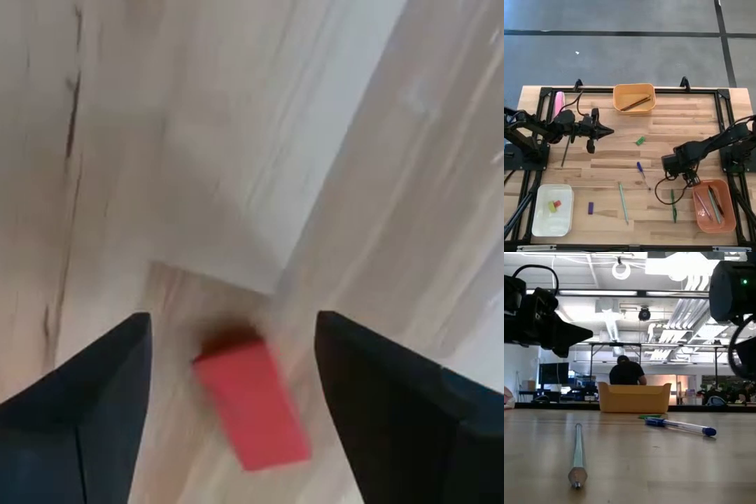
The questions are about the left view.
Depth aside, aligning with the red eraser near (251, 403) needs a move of 0.5 cm right and 2.6 cm down.
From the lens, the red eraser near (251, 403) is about 12.3 cm away.
